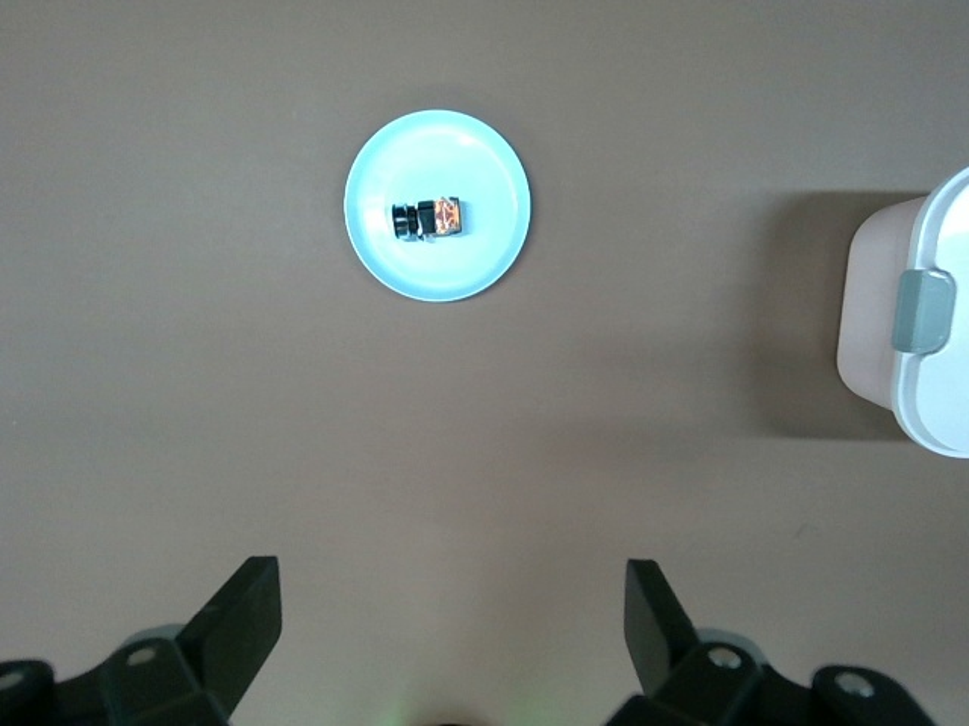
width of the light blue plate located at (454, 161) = 18.5 centimetres.
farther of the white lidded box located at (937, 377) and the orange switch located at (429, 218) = The orange switch.
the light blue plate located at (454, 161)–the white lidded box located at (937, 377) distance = 46.2 centimetres.
